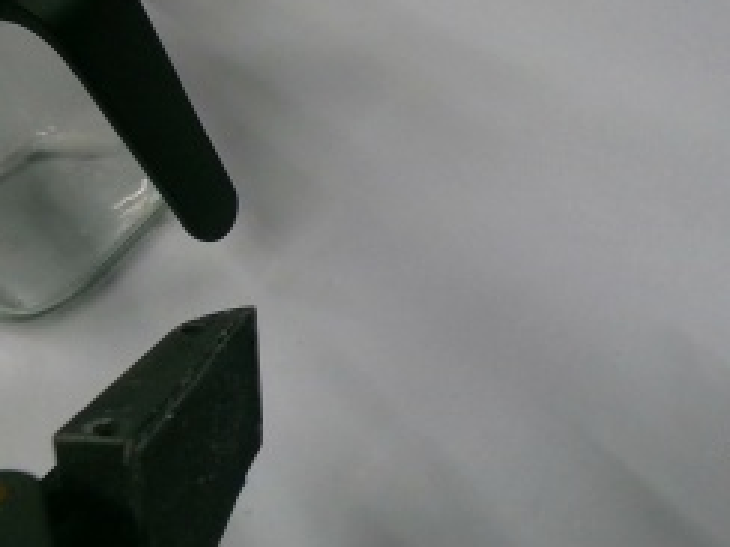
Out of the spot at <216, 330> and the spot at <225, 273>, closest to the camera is the spot at <216, 330>.
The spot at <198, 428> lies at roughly 77 millimetres from the camera.
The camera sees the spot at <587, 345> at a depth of 136 millimetres.
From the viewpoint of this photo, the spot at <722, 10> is 214 millimetres away.
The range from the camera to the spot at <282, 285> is 162 millimetres.
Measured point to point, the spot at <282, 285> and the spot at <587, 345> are 74 millimetres apart.
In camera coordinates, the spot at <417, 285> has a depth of 155 millimetres.
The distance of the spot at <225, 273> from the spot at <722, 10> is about 187 millimetres.
